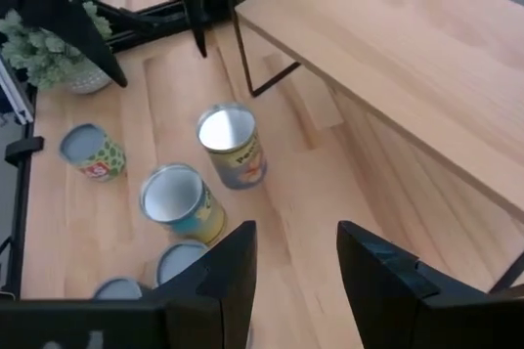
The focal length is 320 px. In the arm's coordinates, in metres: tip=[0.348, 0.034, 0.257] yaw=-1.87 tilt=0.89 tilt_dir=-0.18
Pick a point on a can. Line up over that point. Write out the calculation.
Can: at (227, 123)
Where the gripper would land: (317, 318)
Error right in the picture ≈ -0.087 m
Error up in the picture ≈ 0.193 m
Picture right, in the arm's axes = (cos(yaw), sin(yaw)) = (cos(-1.87), sin(-1.87)) = (-0.295, -0.956)
Picture up, in the arm's axes = (-sin(yaw), cos(yaw)) = (0.956, -0.295)
Move = error right × picture right + error up × picture up = -0.087 × (-0.295, -0.956) + 0.193 × (0.956, -0.295) = (0.210, 0.026) m
Target = tip + move = (0.348, 0.034) + (0.210, 0.026) = (0.558, 0.060) m
Length of the move = √(0.210² + 0.026²) = 0.212 m
Lined up before the move (within 0.02 m)? 0.212 ≥ 0.02, so no
